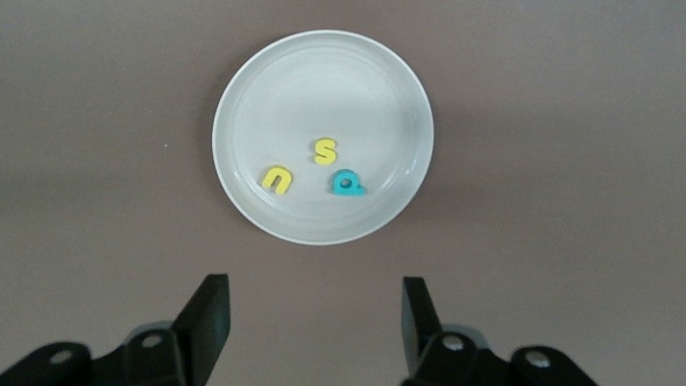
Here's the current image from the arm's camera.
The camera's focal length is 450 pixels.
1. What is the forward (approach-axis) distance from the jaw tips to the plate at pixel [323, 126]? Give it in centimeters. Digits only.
26.1
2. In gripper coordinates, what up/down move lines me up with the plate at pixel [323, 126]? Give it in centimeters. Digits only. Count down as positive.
-3.6
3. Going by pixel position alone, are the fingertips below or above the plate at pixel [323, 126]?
below
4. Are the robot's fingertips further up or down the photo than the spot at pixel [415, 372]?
up
